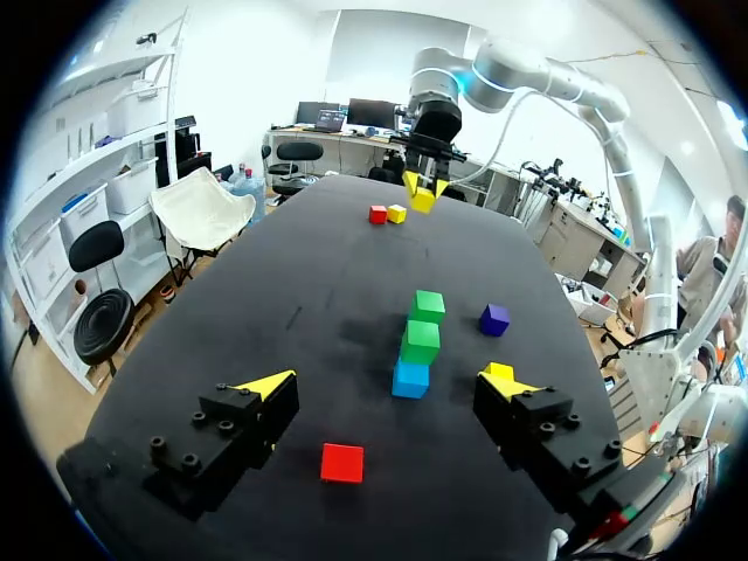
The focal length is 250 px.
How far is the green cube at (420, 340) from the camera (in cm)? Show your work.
True size ≈ 4.2 cm
Opposite edges: (417, 364), (424, 321)
Size in the image = √((424 - 417)² + (364 - 321)²) = 44 px
Depth = focal length · true size / size in the image = 250 · 4.2 / 44 = 23.9 cm
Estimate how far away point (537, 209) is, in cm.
208.4
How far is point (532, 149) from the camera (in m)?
2.297
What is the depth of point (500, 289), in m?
0.416
